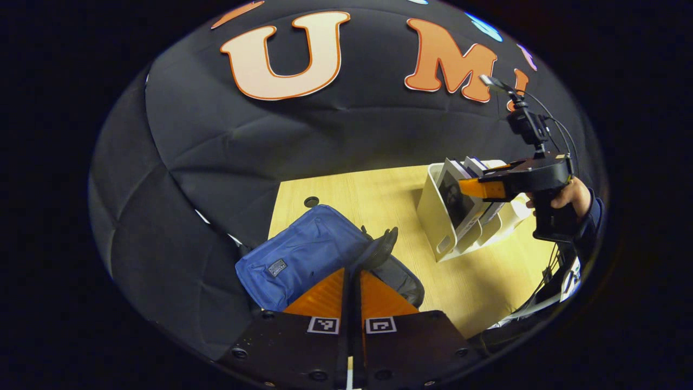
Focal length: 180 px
closest to cam between the spot at (341, 299) and the spot at (272, 153)? -> the spot at (341, 299)
How far from the camera would you say the spot at (344, 192) is? A rough figure will do. -> around 61 cm
i need the depth for the spot at (415, 107)
A rough figure will do. -> around 41 cm
Let me check the distance from the spot at (369, 221) to the spot at (341, 299). A rough figure will do. -> around 44 cm
Can you tell how far the spot at (369, 221) is from the camera? A rough figure will do. -> around 52 cm
